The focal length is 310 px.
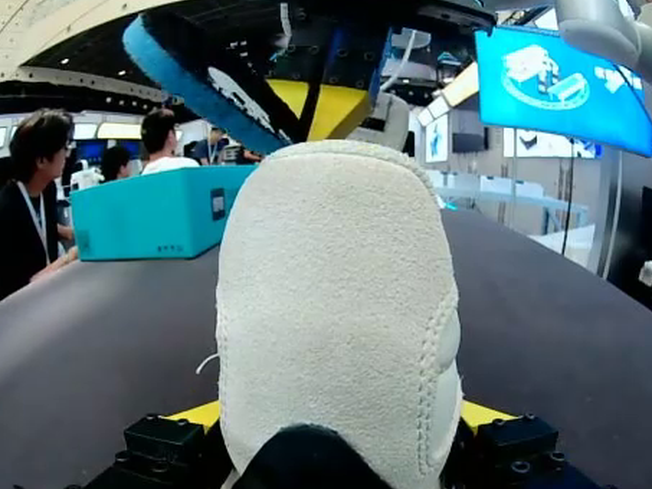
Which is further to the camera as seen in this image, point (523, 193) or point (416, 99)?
point (416, 99)

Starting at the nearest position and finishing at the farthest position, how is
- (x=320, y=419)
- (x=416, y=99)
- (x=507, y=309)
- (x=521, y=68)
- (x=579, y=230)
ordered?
(x=320, y=419) < (x=507, y=309) < (x=521, y=68) < (x=579, y=230) < (x=416, y=99)

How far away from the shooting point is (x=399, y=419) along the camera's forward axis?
5.6 cm

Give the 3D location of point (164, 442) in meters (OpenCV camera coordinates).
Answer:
(-0.043, 0.049, 0.058)

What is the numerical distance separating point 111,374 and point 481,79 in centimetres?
182.3

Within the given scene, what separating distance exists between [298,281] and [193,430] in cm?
5.3

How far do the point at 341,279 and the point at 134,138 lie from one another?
833.2cm

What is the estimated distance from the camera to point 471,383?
159 millimetres

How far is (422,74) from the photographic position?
6.097 m

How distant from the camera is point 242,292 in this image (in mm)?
68

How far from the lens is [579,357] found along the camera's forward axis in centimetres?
16.5

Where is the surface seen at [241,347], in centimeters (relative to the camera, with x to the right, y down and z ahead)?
(-2.0, 2.3, 6.6)

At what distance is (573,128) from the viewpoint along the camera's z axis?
3.584 feet

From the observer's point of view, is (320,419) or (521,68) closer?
(320,419)

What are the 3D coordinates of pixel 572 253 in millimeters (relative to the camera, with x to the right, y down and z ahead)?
(1530, 1, 1452)

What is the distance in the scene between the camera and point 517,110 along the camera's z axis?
125.5 centimetres

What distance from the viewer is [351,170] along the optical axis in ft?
0.226

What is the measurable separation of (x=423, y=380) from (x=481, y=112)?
5.618 feet

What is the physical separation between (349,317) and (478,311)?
0.241 metres

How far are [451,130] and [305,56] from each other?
21.331 ft

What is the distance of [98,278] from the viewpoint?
14.27 inches

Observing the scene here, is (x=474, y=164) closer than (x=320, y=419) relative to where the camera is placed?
No

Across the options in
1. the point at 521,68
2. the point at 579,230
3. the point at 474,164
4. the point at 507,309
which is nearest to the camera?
the point at 507,309
